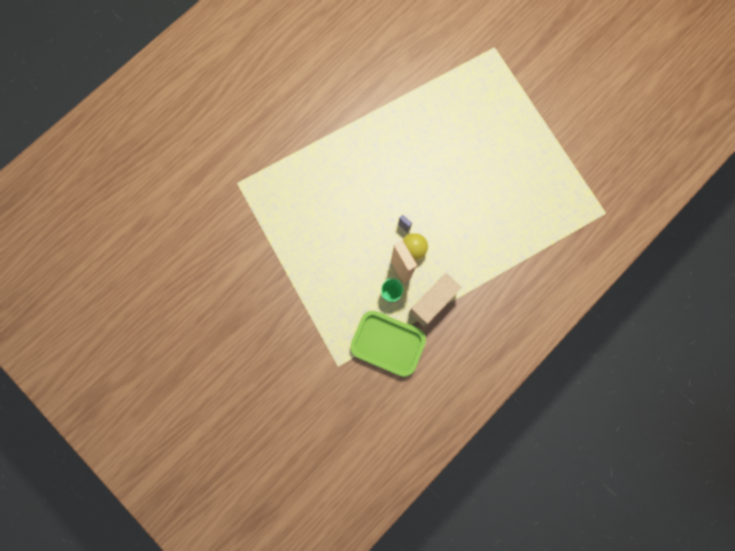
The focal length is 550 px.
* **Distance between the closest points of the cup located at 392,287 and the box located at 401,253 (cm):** 1 cm
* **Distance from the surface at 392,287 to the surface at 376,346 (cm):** 12 cm
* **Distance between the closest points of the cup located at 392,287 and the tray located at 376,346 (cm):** 3 cm
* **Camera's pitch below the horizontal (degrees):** 80°
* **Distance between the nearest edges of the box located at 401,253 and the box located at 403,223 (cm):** 6 cm
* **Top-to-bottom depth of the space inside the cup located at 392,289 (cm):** 4 cm
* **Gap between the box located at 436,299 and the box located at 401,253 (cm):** 4 cm
